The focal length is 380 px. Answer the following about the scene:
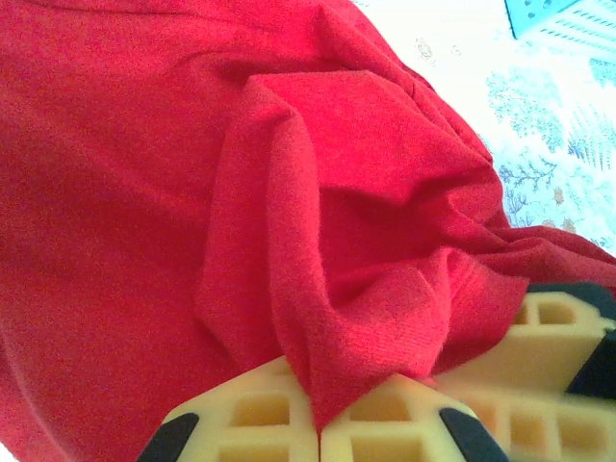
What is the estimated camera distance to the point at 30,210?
151mm

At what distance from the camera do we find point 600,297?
0.123 m

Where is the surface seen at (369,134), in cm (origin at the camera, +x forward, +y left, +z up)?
(17.5, -2.7, 4.5)

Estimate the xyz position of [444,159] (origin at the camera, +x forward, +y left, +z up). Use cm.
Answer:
(17.4, -6.2, 3.4)

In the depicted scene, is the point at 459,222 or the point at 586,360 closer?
the point at 586,360

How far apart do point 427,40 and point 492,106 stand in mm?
92

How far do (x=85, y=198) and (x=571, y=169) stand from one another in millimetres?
468

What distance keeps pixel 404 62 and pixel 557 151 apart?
229 mm

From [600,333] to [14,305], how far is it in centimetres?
20.0

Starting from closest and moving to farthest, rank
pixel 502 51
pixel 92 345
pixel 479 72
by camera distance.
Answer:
pixel 92 345
pixel 479 72
pixel 502 51

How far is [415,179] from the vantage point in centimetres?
18.0

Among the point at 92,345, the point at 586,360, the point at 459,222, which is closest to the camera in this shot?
the point at 586,360

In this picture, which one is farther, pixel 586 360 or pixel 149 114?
pixel 149 114

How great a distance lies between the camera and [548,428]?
3.65 inches

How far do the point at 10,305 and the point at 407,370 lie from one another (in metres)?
0.149

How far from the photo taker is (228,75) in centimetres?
19.8

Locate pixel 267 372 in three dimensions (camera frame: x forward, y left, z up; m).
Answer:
(0.079, 0.009, -0.030)

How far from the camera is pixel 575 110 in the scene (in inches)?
17.65

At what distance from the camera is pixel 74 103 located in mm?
168

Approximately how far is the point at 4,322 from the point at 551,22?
1.621ft

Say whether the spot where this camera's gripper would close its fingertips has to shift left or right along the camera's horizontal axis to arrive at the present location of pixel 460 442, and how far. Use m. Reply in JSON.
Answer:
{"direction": "right", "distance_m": 0.020}

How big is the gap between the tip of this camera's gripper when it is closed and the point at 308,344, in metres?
0.023

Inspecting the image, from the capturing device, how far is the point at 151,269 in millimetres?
164

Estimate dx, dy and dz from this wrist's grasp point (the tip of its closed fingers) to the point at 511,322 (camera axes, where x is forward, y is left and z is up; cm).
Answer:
(3.1, -6.5, 0.4)

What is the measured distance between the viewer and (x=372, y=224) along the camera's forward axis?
187 millimetres

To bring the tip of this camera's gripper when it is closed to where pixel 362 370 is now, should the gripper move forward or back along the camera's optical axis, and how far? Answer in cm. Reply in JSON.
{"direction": "back", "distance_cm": 2.5}

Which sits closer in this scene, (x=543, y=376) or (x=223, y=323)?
(x=543, y=376)
